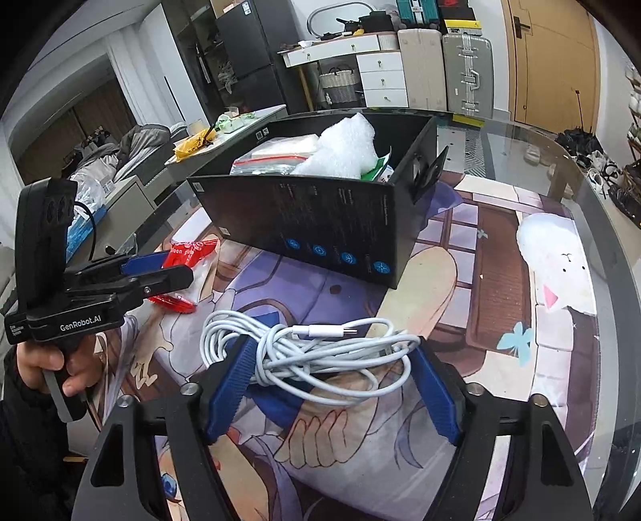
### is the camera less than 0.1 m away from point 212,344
No

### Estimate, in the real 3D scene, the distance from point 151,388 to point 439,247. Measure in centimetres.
24.5

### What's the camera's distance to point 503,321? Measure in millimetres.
122

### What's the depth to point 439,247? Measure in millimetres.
167

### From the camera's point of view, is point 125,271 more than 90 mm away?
Yes

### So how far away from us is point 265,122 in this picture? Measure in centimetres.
104.6

